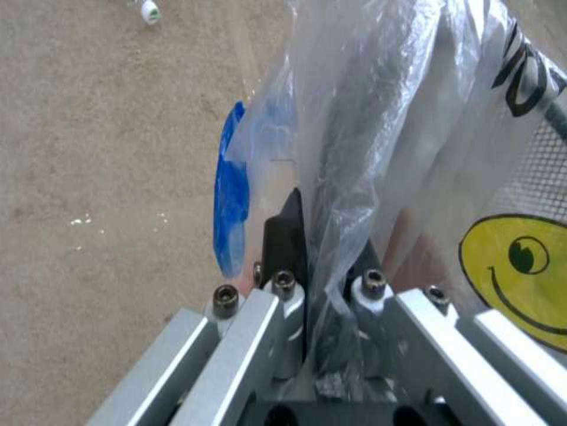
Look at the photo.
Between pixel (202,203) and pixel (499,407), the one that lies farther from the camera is pixel (202,203).
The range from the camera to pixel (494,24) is 12.1 centimetres.
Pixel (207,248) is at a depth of 48.2 centimetres.
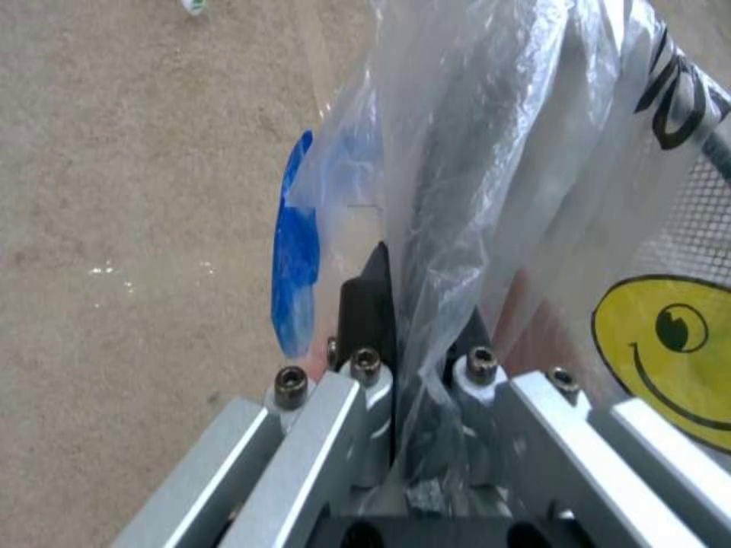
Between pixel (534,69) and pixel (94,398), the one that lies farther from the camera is pixel (94,398).
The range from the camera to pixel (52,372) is 38.1 centimetres.
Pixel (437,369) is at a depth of 9.9 centimetres.
